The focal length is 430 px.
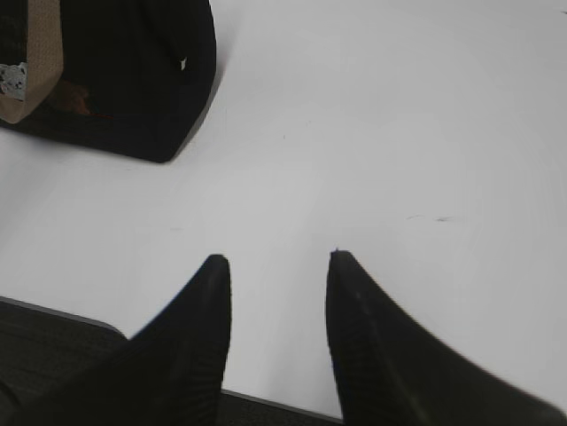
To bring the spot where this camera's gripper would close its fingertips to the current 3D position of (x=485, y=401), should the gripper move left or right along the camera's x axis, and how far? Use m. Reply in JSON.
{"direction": "right", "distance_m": 0.029}

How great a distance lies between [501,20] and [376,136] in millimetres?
269

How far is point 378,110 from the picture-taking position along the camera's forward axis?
0.463 metres

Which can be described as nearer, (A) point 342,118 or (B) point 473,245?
(B) point 473,245

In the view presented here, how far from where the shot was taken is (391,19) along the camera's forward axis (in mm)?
553

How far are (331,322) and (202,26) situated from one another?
1.048 ft

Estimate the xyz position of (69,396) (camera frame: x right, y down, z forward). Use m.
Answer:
(-0.030, 0.027, 0.060)

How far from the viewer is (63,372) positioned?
30.1cm

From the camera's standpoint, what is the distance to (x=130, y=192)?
39.7cm

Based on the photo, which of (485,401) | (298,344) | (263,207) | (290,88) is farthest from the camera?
(290,88)

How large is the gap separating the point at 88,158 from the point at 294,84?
8.90 inches

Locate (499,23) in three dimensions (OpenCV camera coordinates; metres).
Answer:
(0.270, -0.219, 0.554)

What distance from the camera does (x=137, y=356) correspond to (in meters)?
0.072

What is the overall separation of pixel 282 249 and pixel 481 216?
0.597ft

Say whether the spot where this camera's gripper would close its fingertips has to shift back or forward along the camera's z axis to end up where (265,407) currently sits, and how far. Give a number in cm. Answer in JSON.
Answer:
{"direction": "forward", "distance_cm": 17.7}

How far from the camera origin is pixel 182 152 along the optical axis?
1.394 ft

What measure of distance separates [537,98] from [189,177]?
0.382 meters

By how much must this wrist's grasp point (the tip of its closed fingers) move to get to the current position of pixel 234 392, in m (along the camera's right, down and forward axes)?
(-0.034, 0.110, 0.182)

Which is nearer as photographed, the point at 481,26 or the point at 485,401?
the point at 485,401

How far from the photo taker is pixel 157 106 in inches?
14.86

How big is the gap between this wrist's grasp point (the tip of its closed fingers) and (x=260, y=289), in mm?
233

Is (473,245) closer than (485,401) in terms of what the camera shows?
No

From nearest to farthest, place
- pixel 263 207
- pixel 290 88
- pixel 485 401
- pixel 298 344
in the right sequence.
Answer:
1. pixel 485 401
2. pixel 298 344
3. pixel 263 207
4. pixel 290 88

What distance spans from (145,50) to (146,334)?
0.312m

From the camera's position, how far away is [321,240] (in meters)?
0.375

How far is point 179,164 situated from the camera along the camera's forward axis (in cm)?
41.6

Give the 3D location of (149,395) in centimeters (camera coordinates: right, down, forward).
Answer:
(-1.9, 2.7, 6.0)
